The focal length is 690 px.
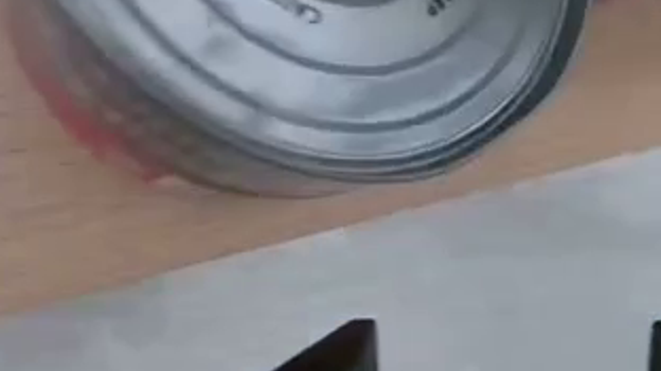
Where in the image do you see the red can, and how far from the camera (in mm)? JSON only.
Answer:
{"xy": [297, 1], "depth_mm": 95}

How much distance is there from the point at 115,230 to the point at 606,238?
315 mm

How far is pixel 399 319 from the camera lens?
32.7 cm

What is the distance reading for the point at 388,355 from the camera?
0.323 m

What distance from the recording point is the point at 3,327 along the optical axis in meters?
0.267

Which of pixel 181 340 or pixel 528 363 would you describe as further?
pixel 528 363

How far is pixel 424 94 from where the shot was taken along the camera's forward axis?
0.102 m

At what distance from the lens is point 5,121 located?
13.6 cm

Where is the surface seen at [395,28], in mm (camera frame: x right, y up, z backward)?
(10, 22, -100)

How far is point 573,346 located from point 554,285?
0.124 ft

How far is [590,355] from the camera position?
0.370 metres

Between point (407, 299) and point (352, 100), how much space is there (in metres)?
0.243

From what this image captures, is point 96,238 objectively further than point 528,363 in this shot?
No

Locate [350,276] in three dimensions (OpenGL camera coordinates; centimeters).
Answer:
(1.0, -4.2, -31.9)

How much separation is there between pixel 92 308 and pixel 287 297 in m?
0.077

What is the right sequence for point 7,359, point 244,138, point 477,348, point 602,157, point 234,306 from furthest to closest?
point 477,348
point 234,306
point 7,359
point 602,157
point 244,138

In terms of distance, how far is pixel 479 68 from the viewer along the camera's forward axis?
10.6cm

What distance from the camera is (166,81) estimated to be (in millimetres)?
91
